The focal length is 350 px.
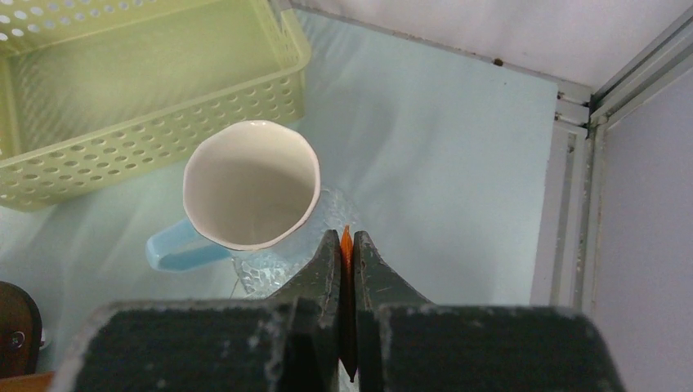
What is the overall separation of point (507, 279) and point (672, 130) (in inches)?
7.95

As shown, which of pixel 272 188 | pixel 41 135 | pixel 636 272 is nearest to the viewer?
pixel 272 188

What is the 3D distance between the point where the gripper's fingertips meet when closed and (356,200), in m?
0.179

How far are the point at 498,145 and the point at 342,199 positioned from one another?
0.170m

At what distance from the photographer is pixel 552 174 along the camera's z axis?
0.361 metres

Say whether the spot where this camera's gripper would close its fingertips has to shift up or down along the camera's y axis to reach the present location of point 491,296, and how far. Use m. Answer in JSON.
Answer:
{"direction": "down", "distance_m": 0.068}

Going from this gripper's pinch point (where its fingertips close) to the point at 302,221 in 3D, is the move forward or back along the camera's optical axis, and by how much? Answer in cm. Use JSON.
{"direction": "forward", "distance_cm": 5.2}

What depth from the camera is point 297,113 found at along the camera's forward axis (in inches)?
13.59

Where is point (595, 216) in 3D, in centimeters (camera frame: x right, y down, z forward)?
(25.8, 1.9, 36.5)

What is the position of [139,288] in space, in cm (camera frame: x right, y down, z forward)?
(-17.6, 7.6, 29.2)

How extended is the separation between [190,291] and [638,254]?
1.282ft

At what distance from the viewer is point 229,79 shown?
368 millimetres

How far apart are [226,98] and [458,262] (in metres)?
0.239

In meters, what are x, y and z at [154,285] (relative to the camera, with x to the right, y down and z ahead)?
(-0.164, 0.074, 0.293)

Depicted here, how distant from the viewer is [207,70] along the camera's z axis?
37.1 centimetres

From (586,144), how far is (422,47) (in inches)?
8.43

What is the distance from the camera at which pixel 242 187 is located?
256 mm

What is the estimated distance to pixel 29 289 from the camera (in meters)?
0.288

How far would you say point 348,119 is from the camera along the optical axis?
36.0 cm

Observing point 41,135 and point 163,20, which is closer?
point 41,135

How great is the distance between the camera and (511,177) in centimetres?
34.3

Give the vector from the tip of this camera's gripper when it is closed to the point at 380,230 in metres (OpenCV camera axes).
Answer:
(0.029, 0.013, 0.168)

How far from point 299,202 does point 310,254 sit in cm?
5.0

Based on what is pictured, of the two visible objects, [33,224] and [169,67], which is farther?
[169,67]

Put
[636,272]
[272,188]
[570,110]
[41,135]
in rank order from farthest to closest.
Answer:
1. [570,110]
2. [41,135]
3. [636,272]
4. [272,188]

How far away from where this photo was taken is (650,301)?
0.283 metres

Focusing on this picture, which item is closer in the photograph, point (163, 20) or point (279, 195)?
point (279, 195)
